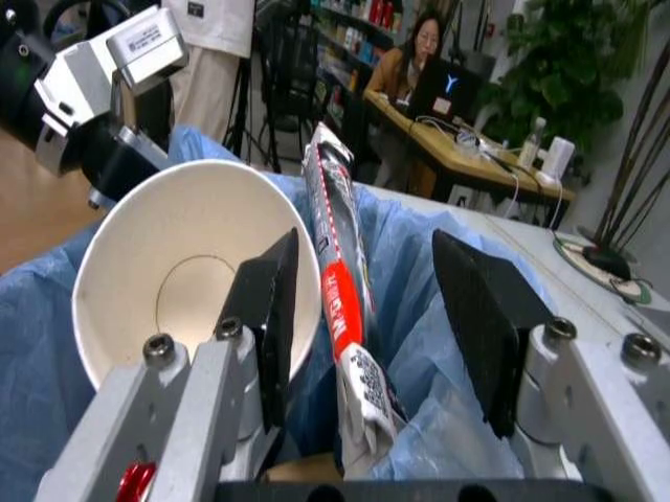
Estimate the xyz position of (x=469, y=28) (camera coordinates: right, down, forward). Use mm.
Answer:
(1398, -1719, 3430)

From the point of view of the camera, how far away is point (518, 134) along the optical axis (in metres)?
2.52

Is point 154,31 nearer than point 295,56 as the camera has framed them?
Yes

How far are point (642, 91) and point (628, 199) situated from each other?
56.8 centimetres

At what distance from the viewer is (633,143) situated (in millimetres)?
2127

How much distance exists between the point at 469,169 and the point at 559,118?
1.47 m

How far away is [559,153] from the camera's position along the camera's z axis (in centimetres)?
159.7

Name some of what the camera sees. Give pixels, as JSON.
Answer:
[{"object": "long wrapper", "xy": [340, 294]}]

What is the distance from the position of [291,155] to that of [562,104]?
2.14 meters

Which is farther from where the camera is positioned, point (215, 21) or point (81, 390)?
point (215, 21)

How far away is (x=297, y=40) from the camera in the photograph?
355.8cm

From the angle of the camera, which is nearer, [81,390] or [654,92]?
[81,390]

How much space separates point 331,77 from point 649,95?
2.54 meters

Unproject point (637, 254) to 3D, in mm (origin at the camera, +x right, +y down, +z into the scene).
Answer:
(2070, 3, 2285)

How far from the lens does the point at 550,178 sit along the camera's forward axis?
164.0 centimetres

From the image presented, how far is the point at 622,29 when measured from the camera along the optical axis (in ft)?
6.98

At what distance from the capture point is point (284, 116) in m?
3.25

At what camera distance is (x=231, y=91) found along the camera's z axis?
4.088 ft
